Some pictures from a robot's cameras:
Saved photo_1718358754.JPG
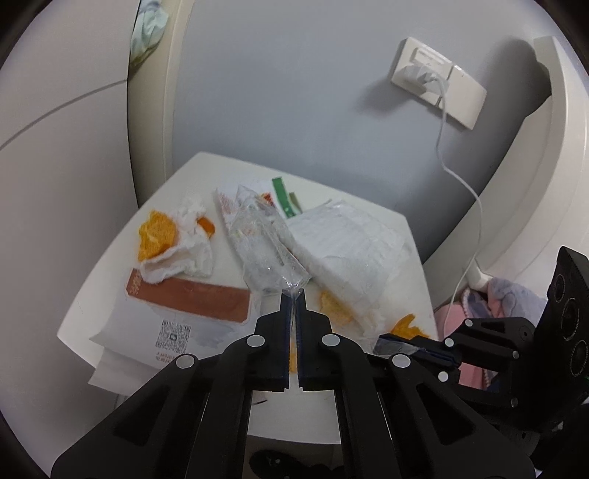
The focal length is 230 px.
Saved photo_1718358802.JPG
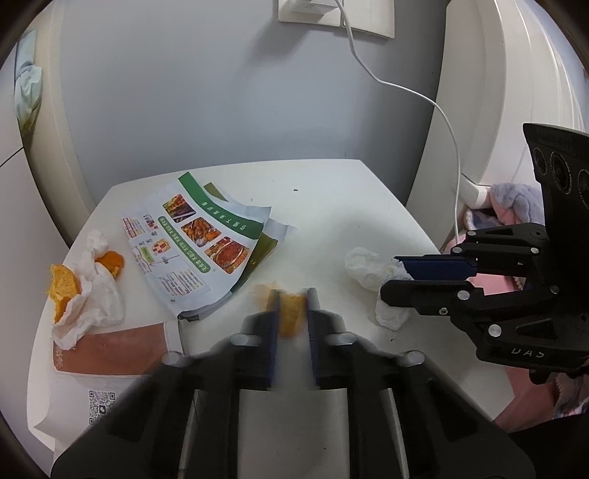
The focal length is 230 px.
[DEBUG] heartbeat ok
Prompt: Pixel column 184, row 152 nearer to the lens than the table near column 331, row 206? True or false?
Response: False

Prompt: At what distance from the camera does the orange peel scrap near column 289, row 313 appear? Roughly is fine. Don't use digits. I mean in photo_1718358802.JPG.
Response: Thirteen centimetres

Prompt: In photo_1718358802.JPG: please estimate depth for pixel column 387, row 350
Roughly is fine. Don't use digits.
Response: Eleven centimetres

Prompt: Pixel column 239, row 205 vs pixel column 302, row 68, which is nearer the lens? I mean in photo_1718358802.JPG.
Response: Pixel column 239, row 205

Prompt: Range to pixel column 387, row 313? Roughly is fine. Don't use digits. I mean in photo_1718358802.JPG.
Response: Twelve centimetres

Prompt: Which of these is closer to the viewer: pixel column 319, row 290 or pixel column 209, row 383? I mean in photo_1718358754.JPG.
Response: Pixel column 209, row 383

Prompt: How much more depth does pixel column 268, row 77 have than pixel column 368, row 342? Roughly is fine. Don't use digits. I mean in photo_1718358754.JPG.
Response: Ten centimetres

